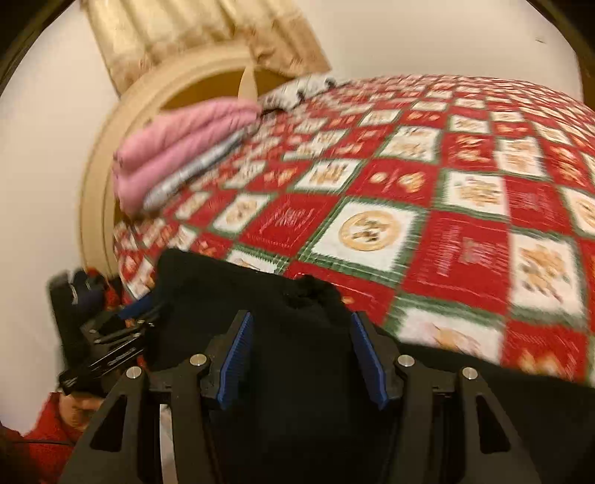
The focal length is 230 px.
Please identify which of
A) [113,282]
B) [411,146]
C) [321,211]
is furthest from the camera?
[113,282]

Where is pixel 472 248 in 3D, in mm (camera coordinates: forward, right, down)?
(144, 137, -7)

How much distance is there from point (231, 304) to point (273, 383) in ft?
0.28

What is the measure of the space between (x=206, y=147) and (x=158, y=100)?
1.685ft

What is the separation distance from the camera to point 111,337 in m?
0.16

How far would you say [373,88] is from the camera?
707mm

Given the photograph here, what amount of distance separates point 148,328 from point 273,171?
0.31 meters

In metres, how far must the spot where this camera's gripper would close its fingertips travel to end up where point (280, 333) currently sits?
0.03

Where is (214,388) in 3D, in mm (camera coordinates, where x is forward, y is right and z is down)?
(63, -28, 44)

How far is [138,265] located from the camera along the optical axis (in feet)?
1.33

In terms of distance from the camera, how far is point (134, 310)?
24.4 centimetres

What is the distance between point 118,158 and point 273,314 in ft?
2.27

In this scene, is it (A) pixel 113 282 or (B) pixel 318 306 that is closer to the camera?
(B) pixel 318 306

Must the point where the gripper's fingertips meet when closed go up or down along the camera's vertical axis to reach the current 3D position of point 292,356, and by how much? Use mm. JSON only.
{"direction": "down", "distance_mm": 28}

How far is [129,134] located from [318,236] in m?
1.01

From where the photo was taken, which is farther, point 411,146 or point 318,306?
point 411,146

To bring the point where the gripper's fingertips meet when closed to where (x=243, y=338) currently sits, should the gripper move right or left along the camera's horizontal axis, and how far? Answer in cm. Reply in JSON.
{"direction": "left", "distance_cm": 2.7}

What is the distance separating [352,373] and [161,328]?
204mm

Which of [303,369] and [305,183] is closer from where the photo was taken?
[303,369]

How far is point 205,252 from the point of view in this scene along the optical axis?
0.29m

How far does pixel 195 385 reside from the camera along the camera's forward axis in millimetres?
60

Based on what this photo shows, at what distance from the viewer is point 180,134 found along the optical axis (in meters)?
0.54

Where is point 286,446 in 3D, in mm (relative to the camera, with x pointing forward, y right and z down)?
(98, -8, 109)

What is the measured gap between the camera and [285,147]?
0.46m

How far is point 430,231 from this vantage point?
0.17 metres

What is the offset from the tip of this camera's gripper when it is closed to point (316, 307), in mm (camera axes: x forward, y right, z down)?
(26, 10, -1)

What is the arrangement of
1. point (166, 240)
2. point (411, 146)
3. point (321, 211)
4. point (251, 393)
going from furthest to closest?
point (166, 240)
point (411, 146)
point (321, 211)
point (251, 393)
